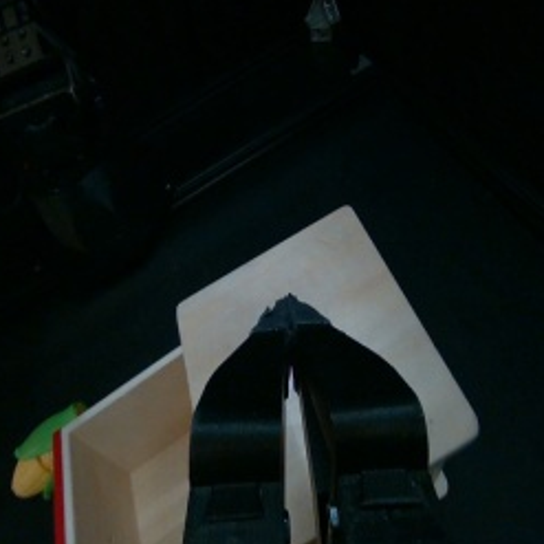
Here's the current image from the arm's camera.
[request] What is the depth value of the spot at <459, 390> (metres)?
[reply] 0.195 meters
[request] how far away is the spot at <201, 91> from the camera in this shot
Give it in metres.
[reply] 0.625 meters
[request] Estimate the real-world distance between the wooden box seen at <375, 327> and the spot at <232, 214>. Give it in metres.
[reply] 0.288 meters
